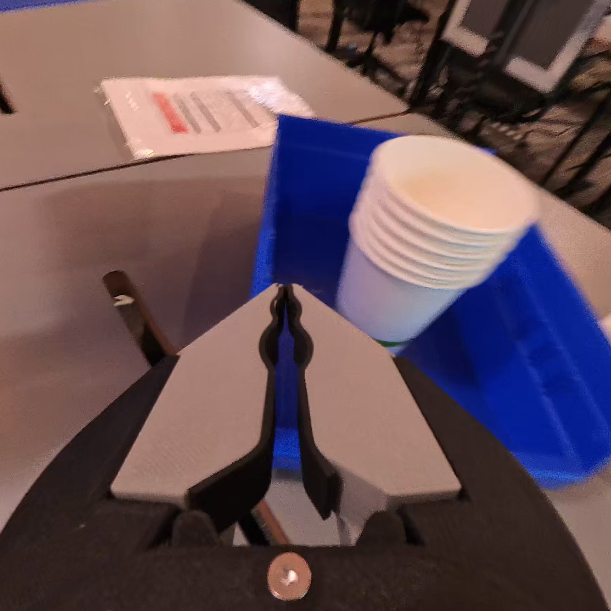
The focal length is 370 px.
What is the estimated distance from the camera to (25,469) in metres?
0.21

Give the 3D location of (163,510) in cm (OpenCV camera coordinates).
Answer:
(-2.4, 3.4, 5.9)

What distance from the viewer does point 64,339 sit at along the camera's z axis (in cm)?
26.8

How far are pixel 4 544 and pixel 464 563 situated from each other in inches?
2.74

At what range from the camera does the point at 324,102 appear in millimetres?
639

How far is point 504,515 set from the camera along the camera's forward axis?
0.06 m

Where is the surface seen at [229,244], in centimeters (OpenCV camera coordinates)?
(-7.9, -5.9, 37.1)

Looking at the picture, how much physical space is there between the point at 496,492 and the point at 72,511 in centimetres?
7.2

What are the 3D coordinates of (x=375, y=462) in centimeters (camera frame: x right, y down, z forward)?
(1.3, 3.0, 6.9)

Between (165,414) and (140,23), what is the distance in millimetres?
907

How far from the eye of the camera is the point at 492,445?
0.241ft

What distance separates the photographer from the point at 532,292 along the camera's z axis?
0.29 meters

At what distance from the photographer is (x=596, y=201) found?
2197mm

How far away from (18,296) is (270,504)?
253 millimetres

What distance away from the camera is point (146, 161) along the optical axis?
0.44 m

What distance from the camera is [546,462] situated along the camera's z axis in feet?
0.74
